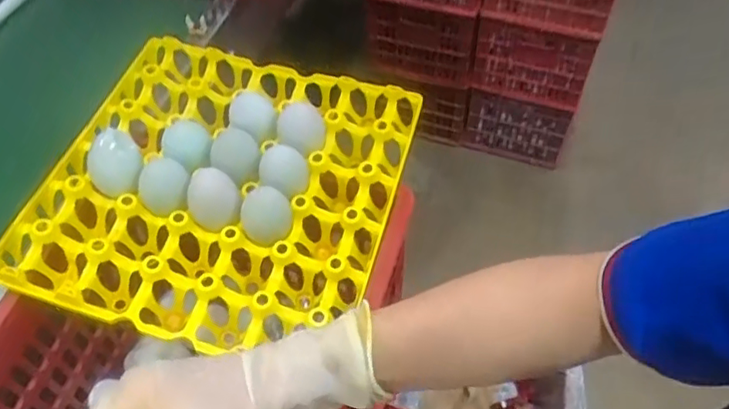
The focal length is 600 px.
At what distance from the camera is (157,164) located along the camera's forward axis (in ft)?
1.747

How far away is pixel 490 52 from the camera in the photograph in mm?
2105

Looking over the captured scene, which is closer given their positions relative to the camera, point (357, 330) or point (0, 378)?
point (357, 330)

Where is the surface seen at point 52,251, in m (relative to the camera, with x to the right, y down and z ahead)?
(-0.269, 0.041, 0.520)

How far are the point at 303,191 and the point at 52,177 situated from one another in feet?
0.751

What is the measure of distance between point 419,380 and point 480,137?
1966mm

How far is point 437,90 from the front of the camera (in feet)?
7.184

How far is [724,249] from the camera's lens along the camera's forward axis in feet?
0.964

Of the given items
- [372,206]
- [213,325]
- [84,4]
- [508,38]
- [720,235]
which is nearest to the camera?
[720,235]

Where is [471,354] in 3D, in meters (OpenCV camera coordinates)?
(0.063, 0.089, 0.352)

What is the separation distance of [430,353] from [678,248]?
0.481ft

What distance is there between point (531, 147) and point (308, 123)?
5.637 ft

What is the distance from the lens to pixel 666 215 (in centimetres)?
248.0

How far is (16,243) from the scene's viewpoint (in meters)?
0.513

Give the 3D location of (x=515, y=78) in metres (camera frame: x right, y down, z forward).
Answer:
(0.532, -0.445, 2.104)

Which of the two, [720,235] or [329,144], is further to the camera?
[329,144]

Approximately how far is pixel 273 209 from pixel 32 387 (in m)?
0.270

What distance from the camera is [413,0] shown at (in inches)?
87.14

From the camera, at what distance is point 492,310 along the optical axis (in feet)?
1.156

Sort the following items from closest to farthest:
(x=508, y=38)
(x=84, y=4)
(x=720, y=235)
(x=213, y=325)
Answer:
(x=720, y=235) → (x=213, y=325) → (x=84, y=4) → (x=508, y=38)

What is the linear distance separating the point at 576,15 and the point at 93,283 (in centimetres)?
199.3

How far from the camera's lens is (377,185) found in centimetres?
55.6

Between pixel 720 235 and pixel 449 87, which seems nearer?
pixel 720 235
